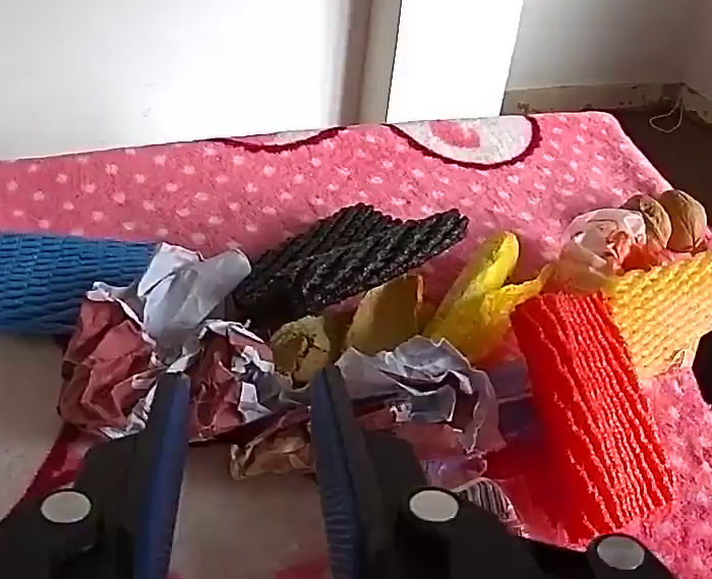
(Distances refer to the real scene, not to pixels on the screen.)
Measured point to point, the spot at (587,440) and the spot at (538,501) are 4 centimeters apart.
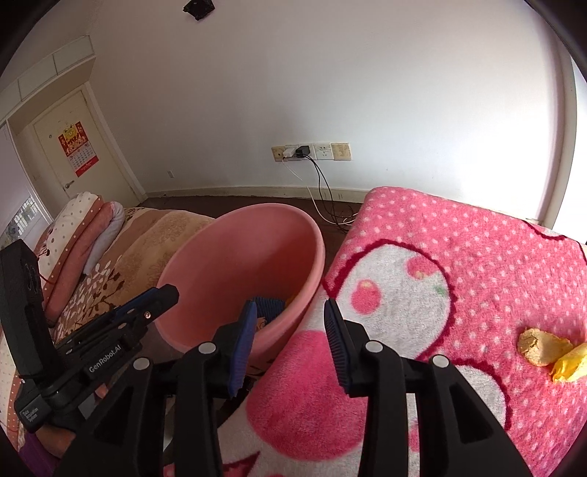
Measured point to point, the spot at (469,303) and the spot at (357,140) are 88 centimeters apart.
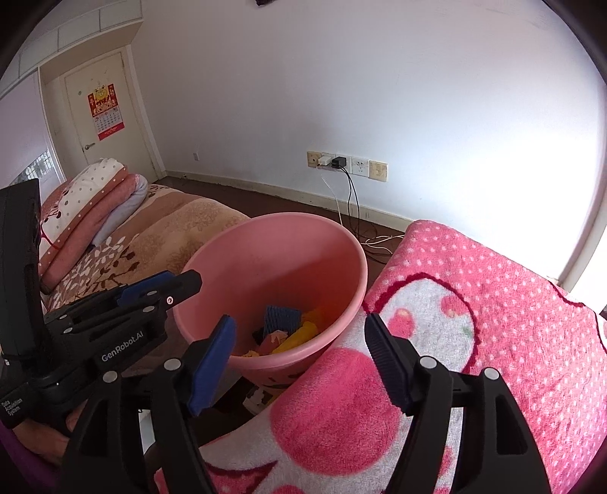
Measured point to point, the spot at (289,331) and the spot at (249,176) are 144 centimeters apart.
